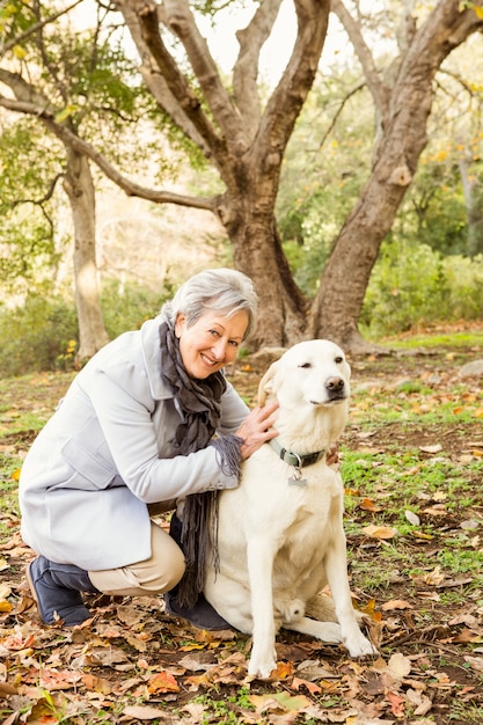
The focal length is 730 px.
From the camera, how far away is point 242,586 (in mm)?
3191

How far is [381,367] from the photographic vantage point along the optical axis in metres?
9.93

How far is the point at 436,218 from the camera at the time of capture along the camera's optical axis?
24.0m

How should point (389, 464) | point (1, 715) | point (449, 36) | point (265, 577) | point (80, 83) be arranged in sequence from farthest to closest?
point (80, 83) → point (449, 36) → point (389, 464) → point (265, 577) → point (1, 715)

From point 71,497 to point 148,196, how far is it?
824 centimetres

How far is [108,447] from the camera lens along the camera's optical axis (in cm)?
318

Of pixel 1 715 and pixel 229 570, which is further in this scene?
pixel 229 570

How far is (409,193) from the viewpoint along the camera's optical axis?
2269 centimetres

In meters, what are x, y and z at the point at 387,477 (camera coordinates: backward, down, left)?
(-5.08, 0.80, -1.01)

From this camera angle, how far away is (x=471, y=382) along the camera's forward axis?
8.25 meters

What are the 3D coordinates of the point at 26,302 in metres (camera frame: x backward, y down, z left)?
(-15.34, -1.25, 4.50)

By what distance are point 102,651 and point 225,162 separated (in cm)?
821

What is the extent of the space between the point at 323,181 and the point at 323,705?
20.3 meters

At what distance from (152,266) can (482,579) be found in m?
26.5

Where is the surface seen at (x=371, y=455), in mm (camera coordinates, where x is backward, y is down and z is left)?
(-5547, 704, -980)

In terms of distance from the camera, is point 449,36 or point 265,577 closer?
point 265,577

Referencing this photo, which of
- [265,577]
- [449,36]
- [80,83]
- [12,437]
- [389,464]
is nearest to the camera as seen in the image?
[265,577]

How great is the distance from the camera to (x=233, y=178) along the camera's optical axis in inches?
405

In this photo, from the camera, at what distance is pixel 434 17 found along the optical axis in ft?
32.3

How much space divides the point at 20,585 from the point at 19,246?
12487 mm

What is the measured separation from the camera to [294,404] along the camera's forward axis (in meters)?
2.94

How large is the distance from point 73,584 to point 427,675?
155cm

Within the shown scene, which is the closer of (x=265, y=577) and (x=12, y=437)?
(x=265, y=577)
